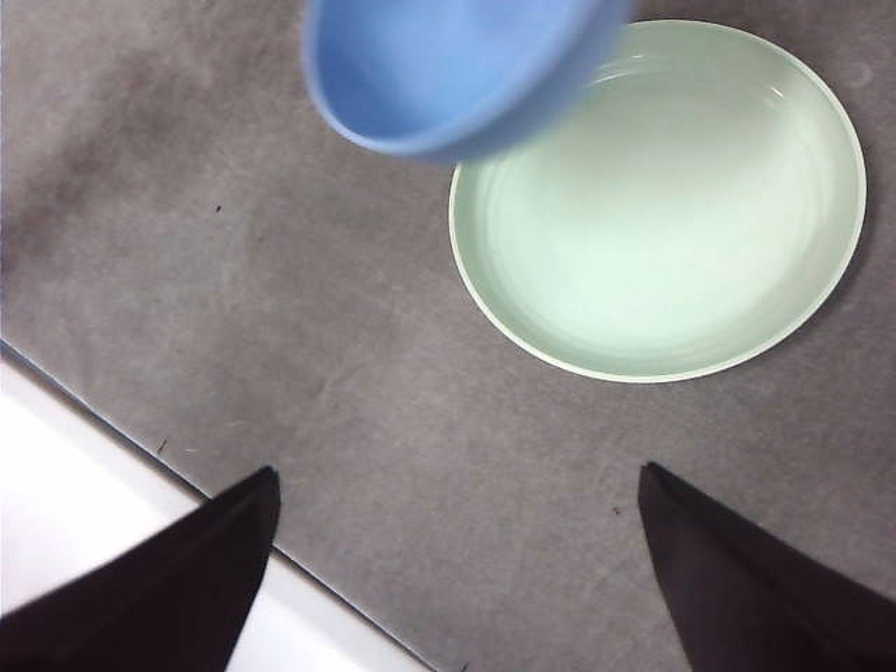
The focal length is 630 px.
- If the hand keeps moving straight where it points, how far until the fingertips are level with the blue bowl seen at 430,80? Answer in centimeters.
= 22.8
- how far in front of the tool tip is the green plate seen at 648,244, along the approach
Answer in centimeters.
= 22.5
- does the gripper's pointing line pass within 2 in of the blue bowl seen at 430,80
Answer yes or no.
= no
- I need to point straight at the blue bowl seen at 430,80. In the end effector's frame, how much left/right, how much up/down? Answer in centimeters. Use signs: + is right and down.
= (-1.4, -7.6)
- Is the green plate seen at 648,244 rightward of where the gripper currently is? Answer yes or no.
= yes
